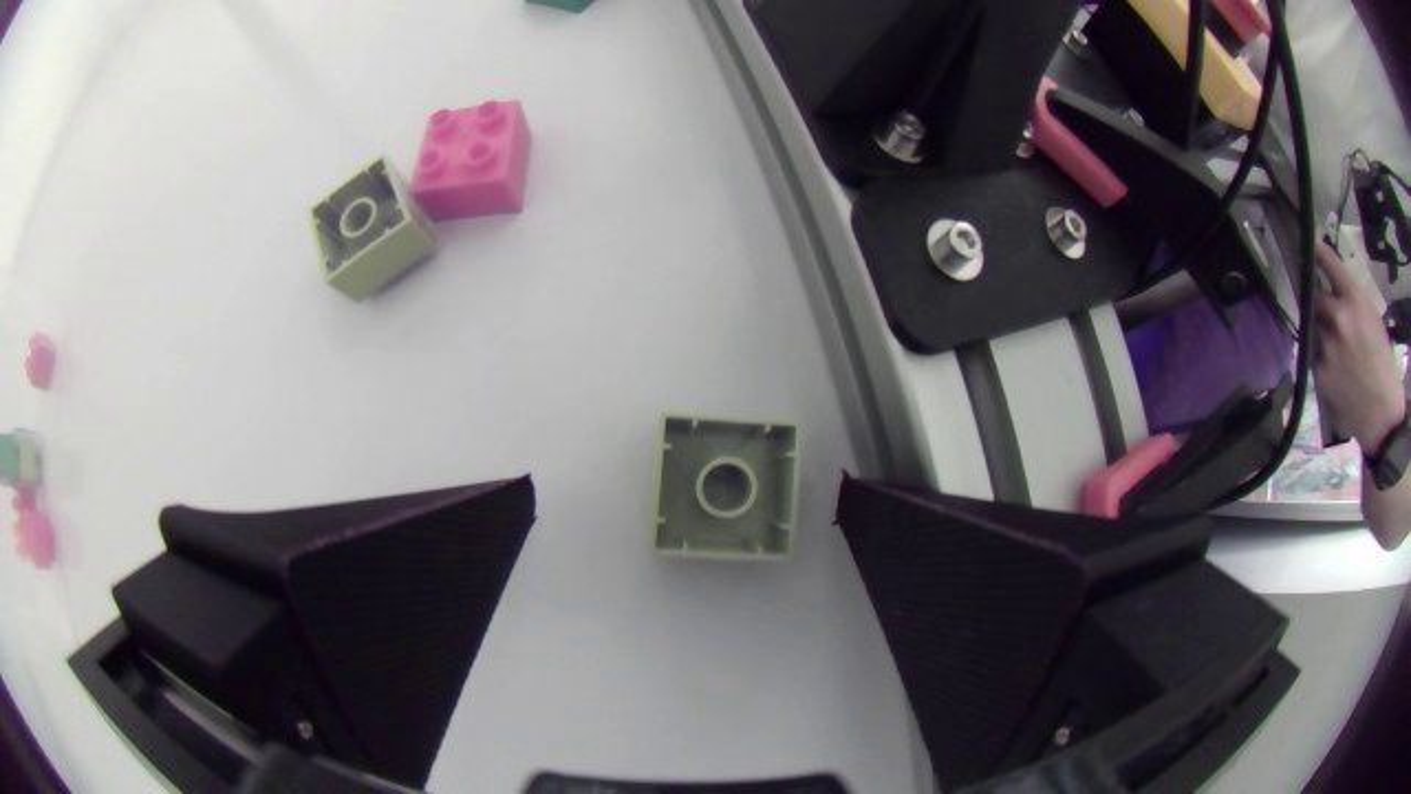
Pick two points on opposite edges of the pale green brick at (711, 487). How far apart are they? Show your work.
True size ~ 3.2 cm
Endpoints: (656, 484), (797, 494)
Apparent size = sqrt((797 - 656)**2 + (494 - 484)**2) = 141 px
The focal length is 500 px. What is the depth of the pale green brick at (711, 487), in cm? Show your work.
Depth = focal length * true size / apparent size = 500 * 3.2 / 141 = 11.3 cm
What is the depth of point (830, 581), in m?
0.121
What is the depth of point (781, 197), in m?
0.147
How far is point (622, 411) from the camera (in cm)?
13.0
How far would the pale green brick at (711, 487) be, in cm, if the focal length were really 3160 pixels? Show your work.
Depth = focal length * true size / apparent size = 3160 * 3.2 / 141 = 71.7 cm
